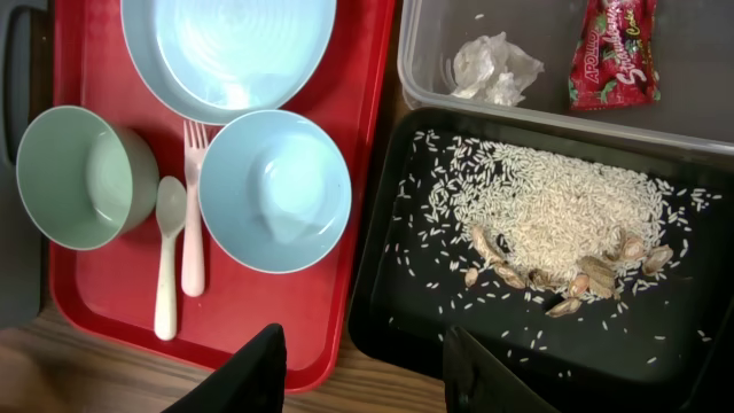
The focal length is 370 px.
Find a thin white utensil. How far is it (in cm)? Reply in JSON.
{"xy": [195, 133], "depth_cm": 32.0}
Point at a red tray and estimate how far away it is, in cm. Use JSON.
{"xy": [103, 279], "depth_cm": 36.9}
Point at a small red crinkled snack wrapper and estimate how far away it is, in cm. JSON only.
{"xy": [613, 80], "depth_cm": 24.5}
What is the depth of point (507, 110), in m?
0.189
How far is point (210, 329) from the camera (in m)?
0.349
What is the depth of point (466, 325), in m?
0.298
